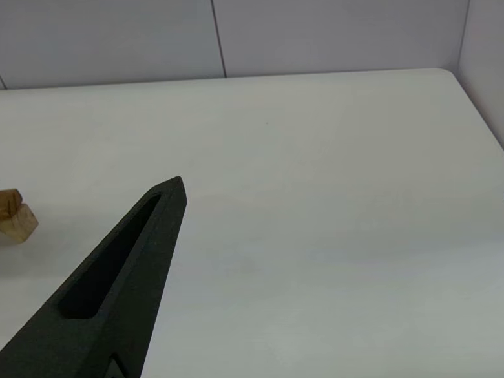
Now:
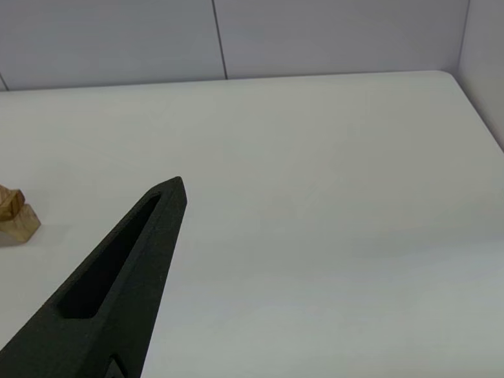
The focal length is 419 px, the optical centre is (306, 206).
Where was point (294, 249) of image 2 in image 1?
[293, 249]
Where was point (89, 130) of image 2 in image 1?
[87, 130]
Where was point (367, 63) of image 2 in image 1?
[367, 61]
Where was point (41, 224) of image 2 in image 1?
[38, 224]
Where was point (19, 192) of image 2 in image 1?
[16, 191]
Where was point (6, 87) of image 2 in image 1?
[4, 86]
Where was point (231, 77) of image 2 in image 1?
[230, 76]
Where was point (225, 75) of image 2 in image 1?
[224, 74]
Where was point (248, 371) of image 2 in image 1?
[246, 373]
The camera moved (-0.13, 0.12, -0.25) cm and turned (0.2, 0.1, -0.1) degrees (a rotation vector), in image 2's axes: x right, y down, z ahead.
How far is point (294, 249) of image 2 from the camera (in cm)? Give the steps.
Same point in image 1: (293, 249)
Lens distortion: small
Corrected for the turn = (293, 249) rotated by (-0.2, -0.1, 0.1) degrees = (292, 250)
Parallax in x = 292 − 294 = -2 px, too small to triangulate
Estimated depth ≈ 38.6 cm
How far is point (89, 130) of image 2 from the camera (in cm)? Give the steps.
Same point in image 1: (87, 130)
Lens distortion: small
Corrected for the turn = (87, 130) rotated by (-0.2, -0.1, 0.1) degrees = (86, 131)
Parallax in x = 86 − 89 = -3 px, too small to triangulate
Estimated depth ≈ 59.0 cm
